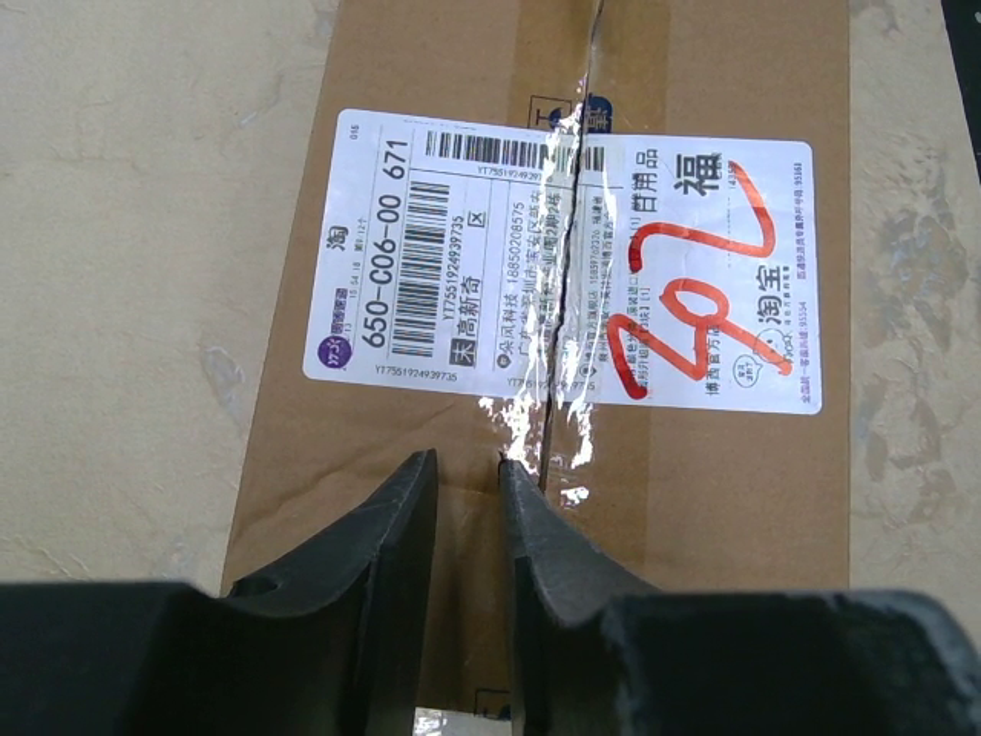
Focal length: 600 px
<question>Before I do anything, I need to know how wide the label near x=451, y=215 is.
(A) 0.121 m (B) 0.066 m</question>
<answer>B</answer>
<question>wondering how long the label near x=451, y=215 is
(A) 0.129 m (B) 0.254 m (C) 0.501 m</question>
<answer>A</answer>
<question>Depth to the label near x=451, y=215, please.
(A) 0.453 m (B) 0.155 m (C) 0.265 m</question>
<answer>B</answer>
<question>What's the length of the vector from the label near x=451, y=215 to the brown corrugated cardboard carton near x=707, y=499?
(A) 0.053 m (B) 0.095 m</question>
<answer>B</answer>
